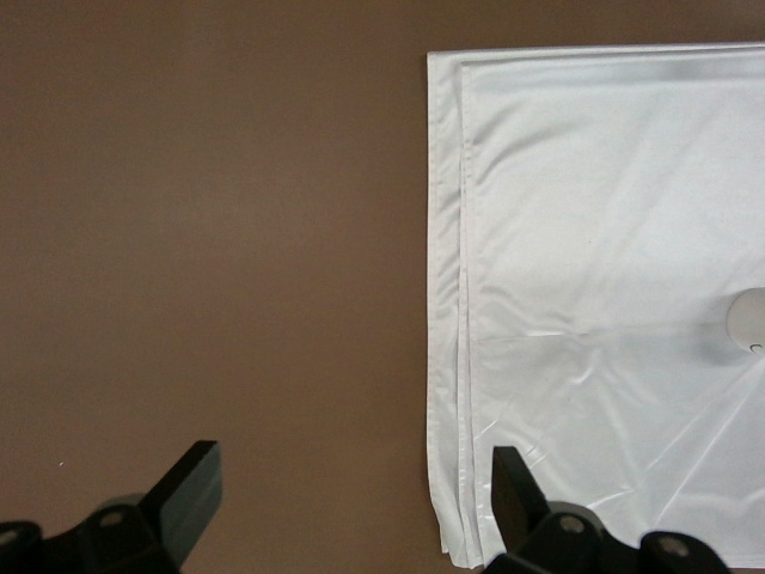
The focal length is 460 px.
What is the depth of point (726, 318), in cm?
61.3
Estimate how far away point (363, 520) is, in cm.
65.2
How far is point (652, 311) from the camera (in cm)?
61.3
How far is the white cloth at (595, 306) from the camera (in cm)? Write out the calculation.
Physical size ≈ 39.6 cm
Endpoints: (428, 306), (726, 306)
Size in the image = 726 - 428 = 298 px
Depth = focal length · physical size / size in the image = 460 · 39.6 / 298 = 61.1 cm
